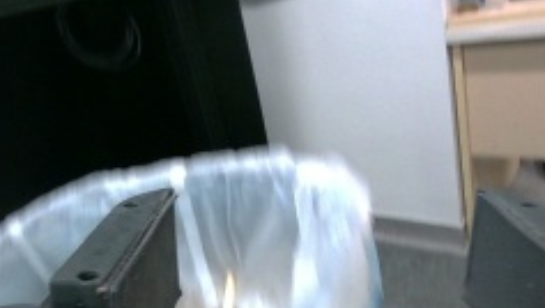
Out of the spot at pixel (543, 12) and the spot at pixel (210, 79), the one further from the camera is the spot at pixel (210, 79).
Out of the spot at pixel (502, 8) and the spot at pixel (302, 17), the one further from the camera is the spot at pixel (302, 17).
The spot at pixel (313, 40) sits 165 centimetres from the camera.
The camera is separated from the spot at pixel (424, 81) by 150 centimetres.
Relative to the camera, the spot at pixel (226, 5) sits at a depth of 148 centimetres.
